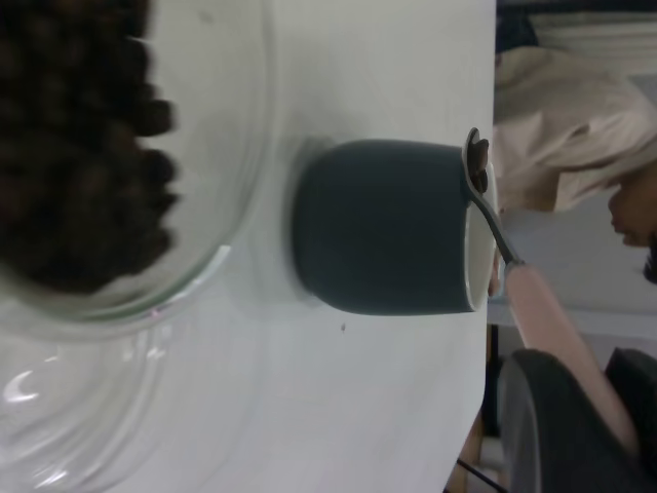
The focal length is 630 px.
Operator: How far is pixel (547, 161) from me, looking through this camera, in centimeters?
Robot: The camera is 110.4 centimeters from pixel (547, 161).
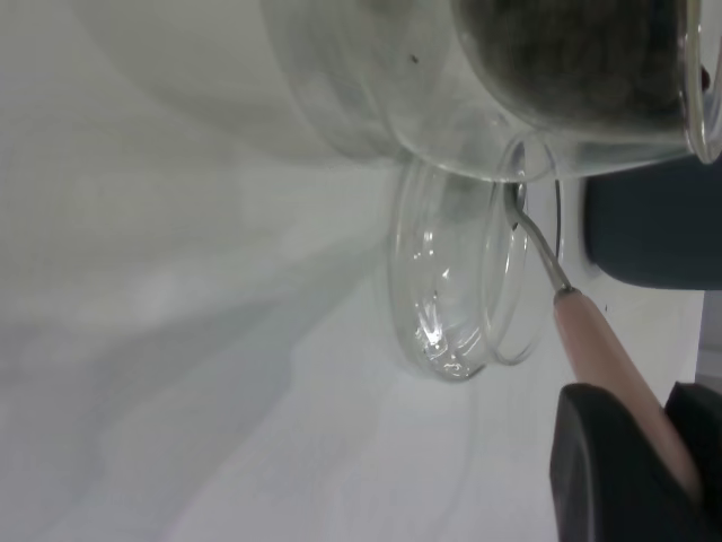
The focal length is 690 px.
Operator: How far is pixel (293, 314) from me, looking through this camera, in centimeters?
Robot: The camera is 16.8 centimeters from pixel (293, 314).
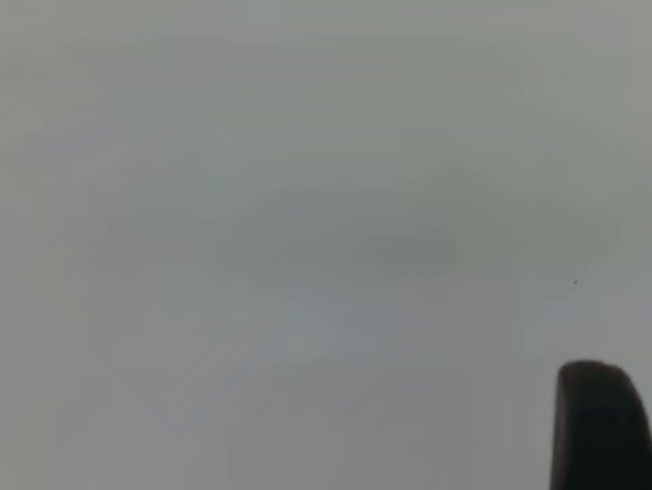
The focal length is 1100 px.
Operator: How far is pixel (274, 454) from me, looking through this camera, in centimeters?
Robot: The camera is 46.6 centimeters from pixel (274, 454).
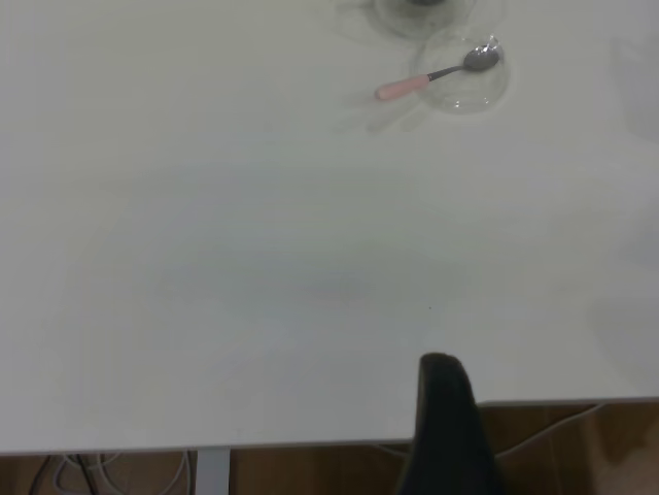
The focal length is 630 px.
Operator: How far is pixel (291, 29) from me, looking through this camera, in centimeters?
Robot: The camera is 60.7 centimeters from pixel (291, 29).
